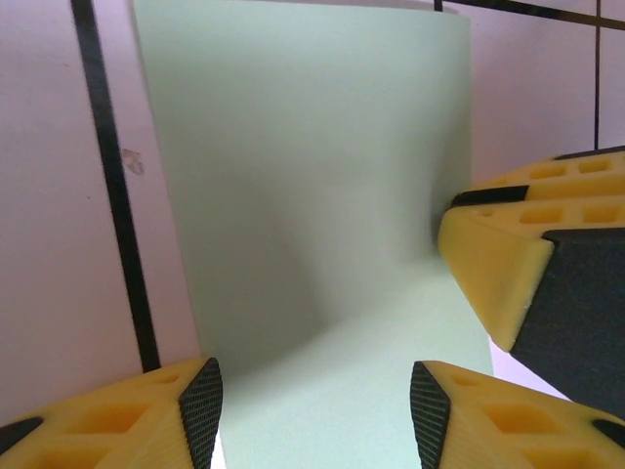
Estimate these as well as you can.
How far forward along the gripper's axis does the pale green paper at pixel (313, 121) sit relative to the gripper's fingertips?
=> About 1.4 inches
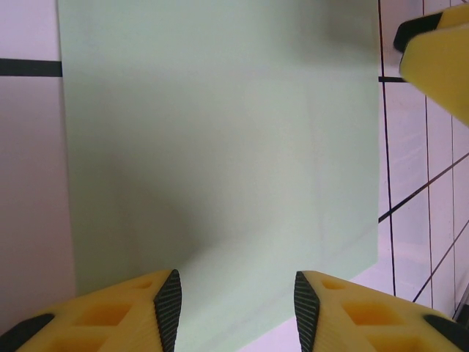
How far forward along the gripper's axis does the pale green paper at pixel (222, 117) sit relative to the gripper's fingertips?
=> About 1.6 inches
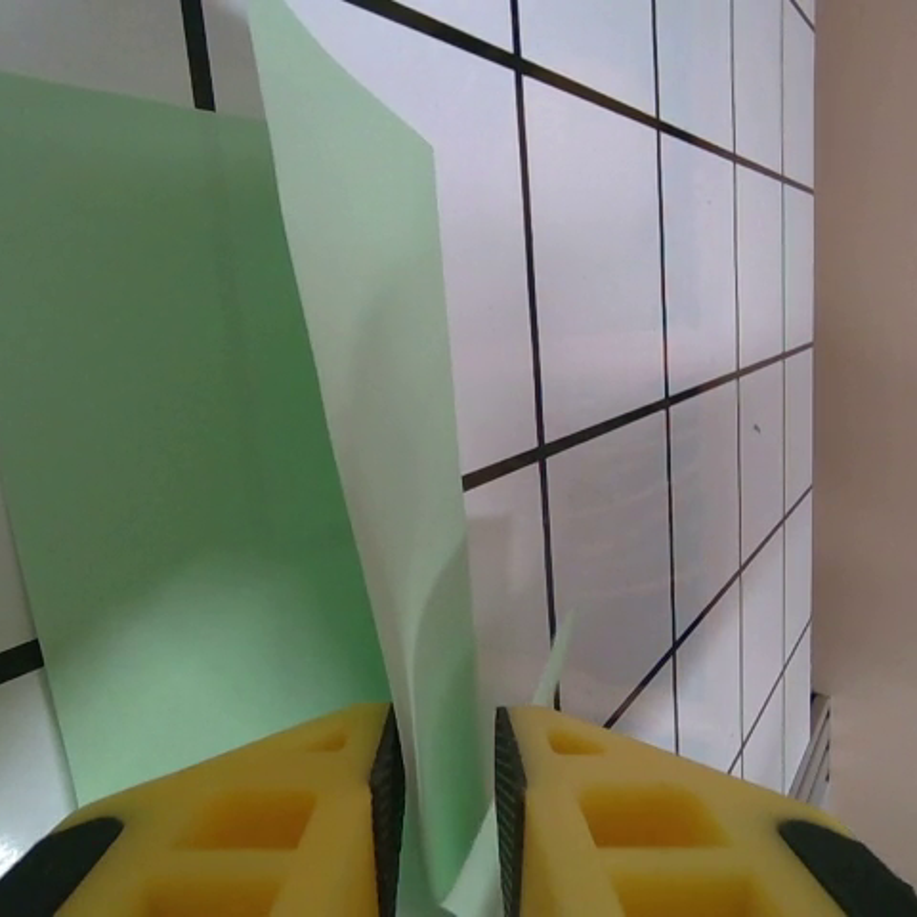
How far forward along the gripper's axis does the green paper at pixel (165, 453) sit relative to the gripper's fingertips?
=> About 1.3 inches
